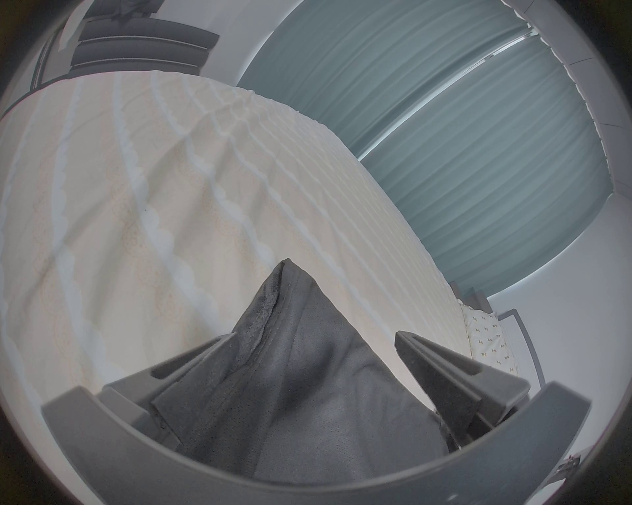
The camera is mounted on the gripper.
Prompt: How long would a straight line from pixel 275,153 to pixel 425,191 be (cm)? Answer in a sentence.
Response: The distance of pixel 275,153 from pixel 425,191 is about 129.4 centimeters.

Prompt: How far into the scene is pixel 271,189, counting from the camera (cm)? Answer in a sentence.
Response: From the lens, pixel 271,189 is about 22.0 centimeters away.

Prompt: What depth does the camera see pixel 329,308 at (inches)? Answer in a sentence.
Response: The distance from the camera to pixel 329,308 is 6.8 inches.

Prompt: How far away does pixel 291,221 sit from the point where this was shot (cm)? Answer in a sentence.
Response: Pixel 291,221 is at a depth of 21.4 centimeters.

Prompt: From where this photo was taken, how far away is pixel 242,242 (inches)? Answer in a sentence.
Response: The z-distance from the camera to pixel 242,242 is 5.9 inches.

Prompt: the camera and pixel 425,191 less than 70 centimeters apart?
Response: nope

